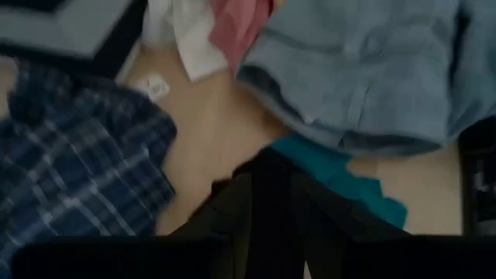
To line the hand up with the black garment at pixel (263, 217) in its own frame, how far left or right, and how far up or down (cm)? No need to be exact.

Move the gripper 1 cm to the right and 13 cm down.

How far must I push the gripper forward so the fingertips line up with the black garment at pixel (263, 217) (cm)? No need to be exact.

The black garment at pixel (263, 217): 16 cm.

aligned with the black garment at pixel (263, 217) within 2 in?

no

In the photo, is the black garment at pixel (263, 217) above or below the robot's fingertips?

The black garment at pixel (263, 217) appears below the robot's fingertips in the photo.

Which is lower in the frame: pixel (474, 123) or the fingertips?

The fingertips are lower in the frame.

